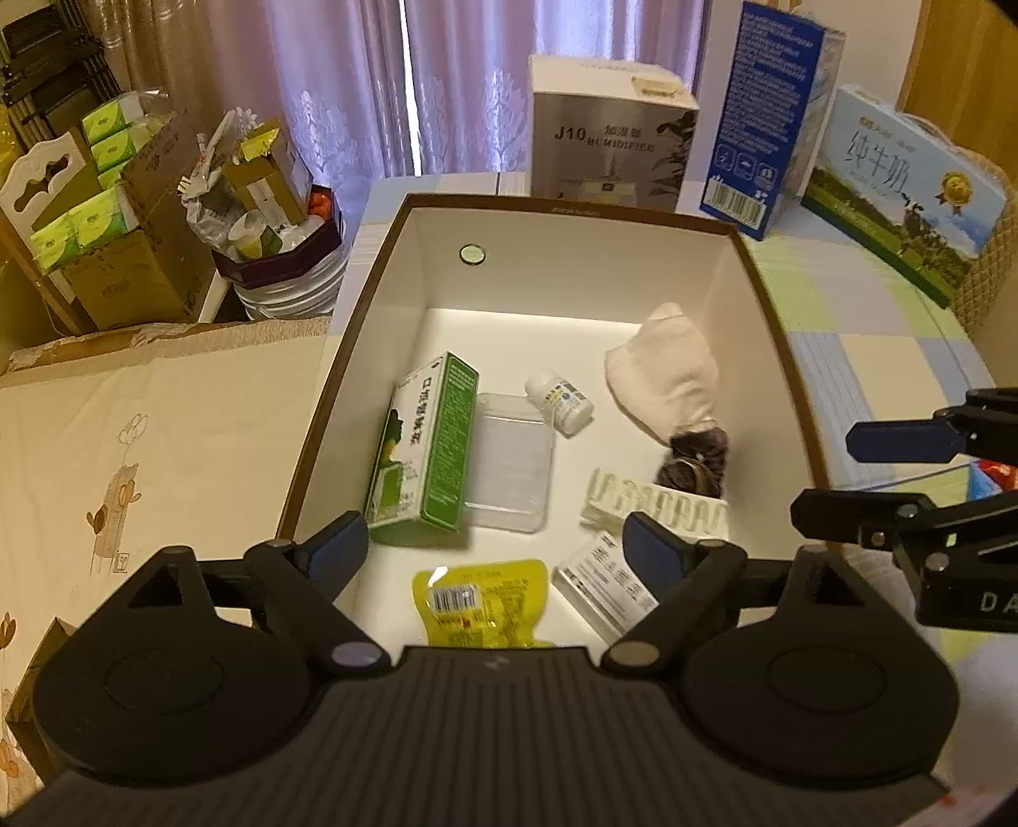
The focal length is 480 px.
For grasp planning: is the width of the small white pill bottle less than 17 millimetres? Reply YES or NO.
NO

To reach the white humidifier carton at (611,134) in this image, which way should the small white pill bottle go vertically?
Up

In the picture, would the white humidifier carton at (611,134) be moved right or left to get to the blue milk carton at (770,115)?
Right

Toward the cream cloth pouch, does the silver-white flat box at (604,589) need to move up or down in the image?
Up

